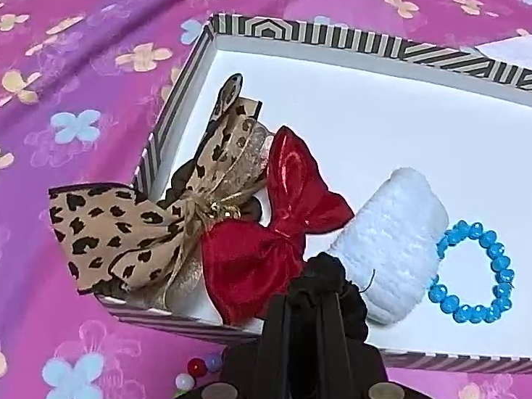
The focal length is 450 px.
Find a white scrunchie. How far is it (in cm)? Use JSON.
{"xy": [392, 243], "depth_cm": 20.3}
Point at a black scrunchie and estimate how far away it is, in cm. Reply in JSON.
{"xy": [341, 283], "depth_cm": 12.8}
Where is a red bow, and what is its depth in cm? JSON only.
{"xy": [276, 236], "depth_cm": 22.6}
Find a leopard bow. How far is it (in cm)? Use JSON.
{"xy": [131, 236], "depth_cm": 18.7}
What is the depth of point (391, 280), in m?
0.20
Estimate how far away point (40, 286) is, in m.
0.22
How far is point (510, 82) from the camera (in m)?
0.33
